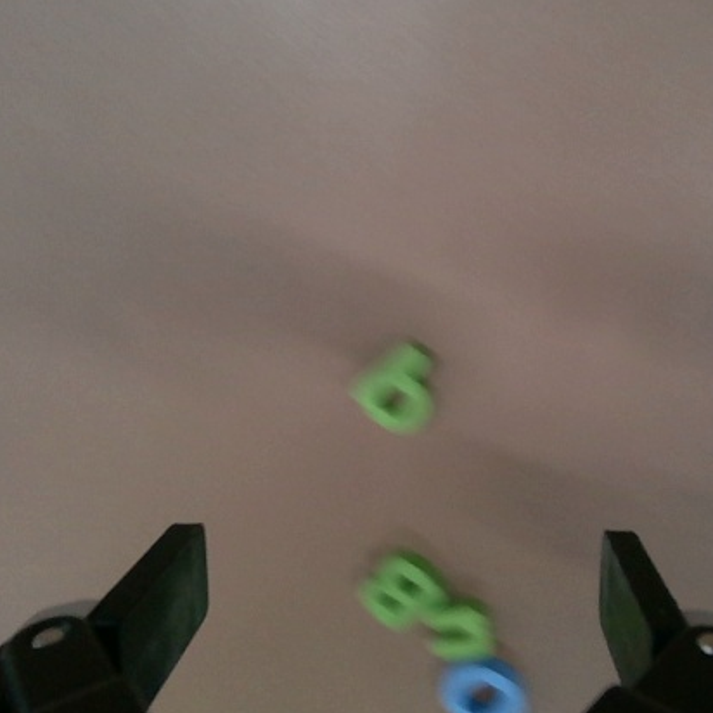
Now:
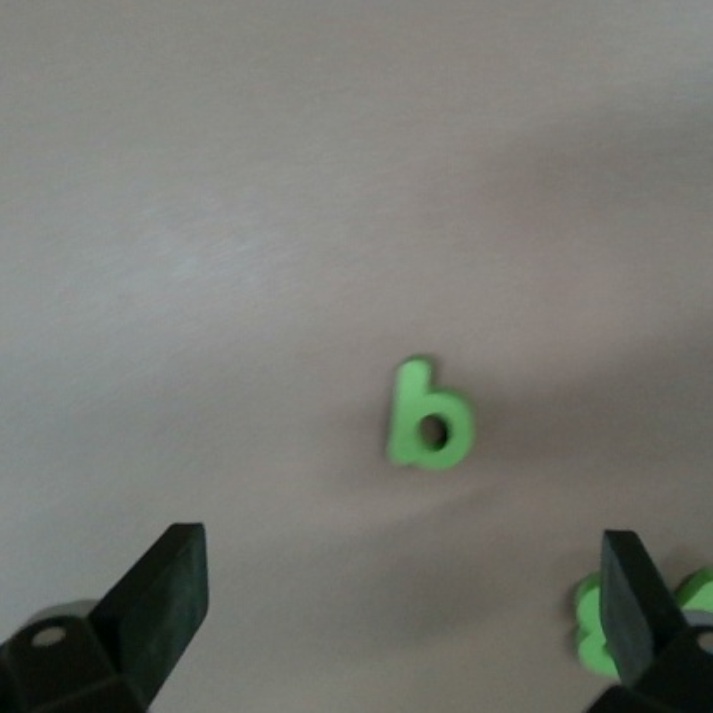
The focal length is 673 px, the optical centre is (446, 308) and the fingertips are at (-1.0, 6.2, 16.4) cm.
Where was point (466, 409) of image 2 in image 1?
[429, 405]
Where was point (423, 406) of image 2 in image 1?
[397, 379]
